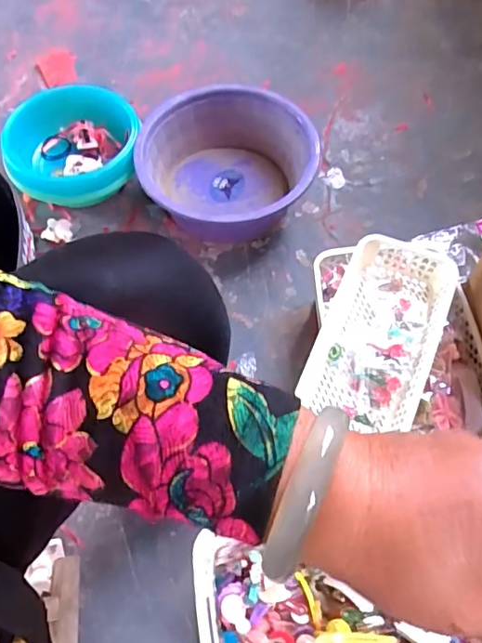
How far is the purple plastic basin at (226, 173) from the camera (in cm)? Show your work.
Edges: (133, 162), (320, 162)
Physical size ~ 30.8 cm
Apparent size = 320 - 133 = 187 px
Focal length ~ 530 px
Distance from the camera = focal length * physical size / apparent size = 530 * 30.8 / 187 = 87.3 cm
